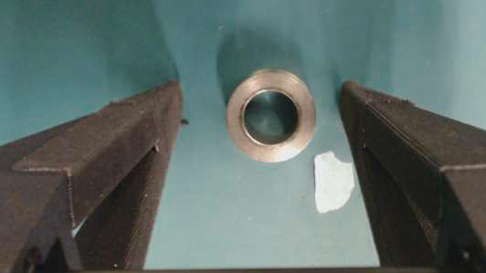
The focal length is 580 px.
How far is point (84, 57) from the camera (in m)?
0.160
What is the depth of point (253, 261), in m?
0.169
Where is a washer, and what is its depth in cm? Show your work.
Position in the image: (271, 115)
Edges: (271, 69), (271, 162)
Span in pixels = 162 - 69 = 93 px
Actual span ≈ 2.4 cm
Depth = focal length * actual span / span in pixels = 580 * 2.4 / 93 = 15.0 cm
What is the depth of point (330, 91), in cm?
16.2
